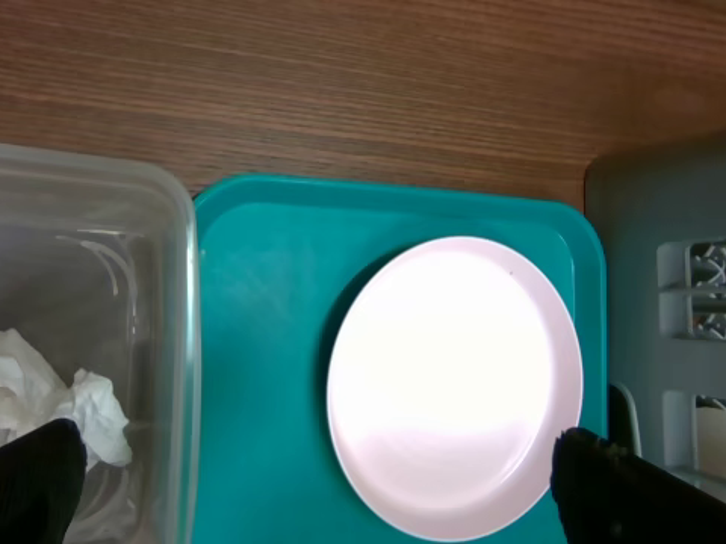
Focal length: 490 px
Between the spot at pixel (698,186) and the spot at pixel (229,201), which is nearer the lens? spot at pixel (229,201)
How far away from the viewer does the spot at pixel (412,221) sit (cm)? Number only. 32.7
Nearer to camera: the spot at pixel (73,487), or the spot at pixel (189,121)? spot at pixel (73,487)
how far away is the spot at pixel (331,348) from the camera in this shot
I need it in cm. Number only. 30.0
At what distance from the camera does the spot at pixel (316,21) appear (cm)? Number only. 31.0
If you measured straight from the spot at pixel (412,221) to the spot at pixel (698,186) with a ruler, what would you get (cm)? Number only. 17.6
